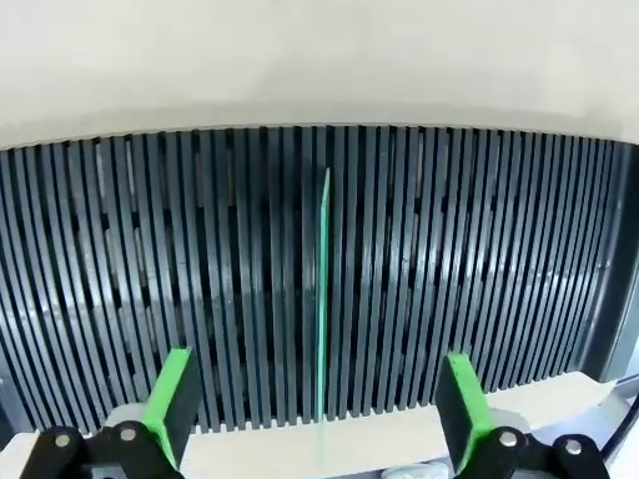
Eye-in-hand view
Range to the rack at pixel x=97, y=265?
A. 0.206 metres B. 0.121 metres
A

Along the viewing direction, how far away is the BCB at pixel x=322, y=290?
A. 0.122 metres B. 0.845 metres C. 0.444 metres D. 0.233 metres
D

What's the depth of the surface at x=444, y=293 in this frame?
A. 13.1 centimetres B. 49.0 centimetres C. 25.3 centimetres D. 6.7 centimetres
C

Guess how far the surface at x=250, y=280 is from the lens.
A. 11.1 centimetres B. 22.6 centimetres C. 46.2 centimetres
B

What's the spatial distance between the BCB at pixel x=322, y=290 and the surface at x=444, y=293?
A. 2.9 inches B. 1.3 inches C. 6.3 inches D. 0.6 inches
A

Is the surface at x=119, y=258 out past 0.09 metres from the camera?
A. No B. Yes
B

